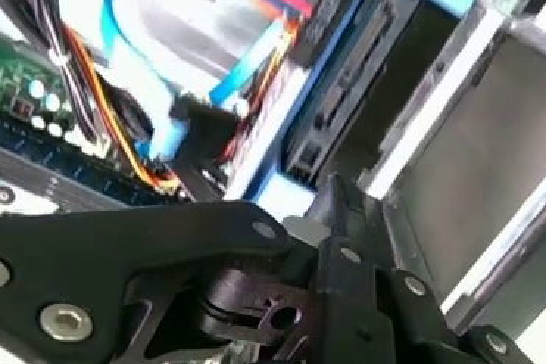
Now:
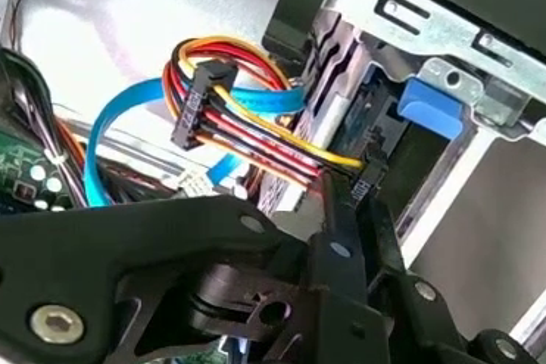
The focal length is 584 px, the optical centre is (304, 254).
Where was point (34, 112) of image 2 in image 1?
[41, 7]
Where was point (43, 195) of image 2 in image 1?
[40, 113]
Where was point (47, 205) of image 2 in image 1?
[44, 124]
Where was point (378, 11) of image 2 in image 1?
out of view
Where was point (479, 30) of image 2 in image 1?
out of view
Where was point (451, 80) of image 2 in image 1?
out of view
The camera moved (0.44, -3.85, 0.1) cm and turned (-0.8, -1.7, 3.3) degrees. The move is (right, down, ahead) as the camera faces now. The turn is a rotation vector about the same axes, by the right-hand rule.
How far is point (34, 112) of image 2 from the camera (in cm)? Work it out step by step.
Same point in image 1: (41, 7)
Lens distortion: small
Without the rotation = (41, 7) rotated by (0.8, 1.7, -3.3) degrees = (46, 16)
Shift in y = 16 − 112 = -96 px
Pixels from centre = 16 − 254 = -238 px
Depth = (focal length × move down − pixels from centre × move ahead) ÷ shift = (584 × (-3.85) − (-238) × 0.1) ÷ (-96) = (-2248.4 − (-23.8)) ÷ (-96) = -2224.6 ÷ (-96) = 23.2 cm
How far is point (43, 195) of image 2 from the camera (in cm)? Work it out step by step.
Same point in image 1: (40, 113)
Lens distortion: small
Without the rotation = (40, 113) rotated by (0.8, 1.7, -3.3) degrees = (52, 121)
Shift in y = 121 − 195 = -74 px
Pixels from centre = 121 − 254 = -133 px
Depth = (focal length × move down − pixels from centre × move ahead) ÷ shift = (584 × (-3.85) − (-133) × 0.1) ÷ (-74) = (-2248.4 − (-13.3)) ÷ (-74) = -2235.1 ÷ (-74) = 30.2 cm
